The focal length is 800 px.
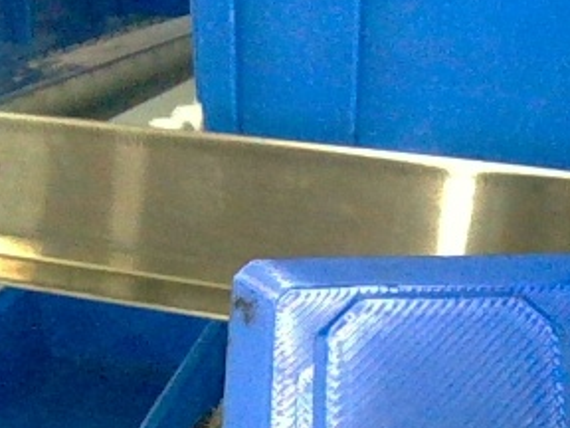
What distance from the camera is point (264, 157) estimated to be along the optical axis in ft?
1.20

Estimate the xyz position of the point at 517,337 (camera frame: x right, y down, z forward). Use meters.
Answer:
(0.021, 0.011, 0.072)

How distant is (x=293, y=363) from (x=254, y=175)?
0.30 m

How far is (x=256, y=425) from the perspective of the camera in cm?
7.5

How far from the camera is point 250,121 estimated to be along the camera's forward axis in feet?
1.42

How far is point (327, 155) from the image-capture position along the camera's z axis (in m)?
0.35

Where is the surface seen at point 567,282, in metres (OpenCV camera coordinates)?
(0.027, 0.007, 0.075)

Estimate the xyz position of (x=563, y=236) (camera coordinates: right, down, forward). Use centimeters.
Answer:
(12.0, 1.0, 33.9)

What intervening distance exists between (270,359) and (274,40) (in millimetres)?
353

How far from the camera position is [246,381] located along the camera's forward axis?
3.05 inches

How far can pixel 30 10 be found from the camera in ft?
1.81

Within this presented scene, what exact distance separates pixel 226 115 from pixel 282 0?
0.222 ft

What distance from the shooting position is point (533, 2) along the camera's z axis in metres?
0.37

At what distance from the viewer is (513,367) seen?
71 millimetres

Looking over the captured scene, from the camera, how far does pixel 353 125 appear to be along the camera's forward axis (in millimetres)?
411

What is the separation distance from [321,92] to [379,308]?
346mm
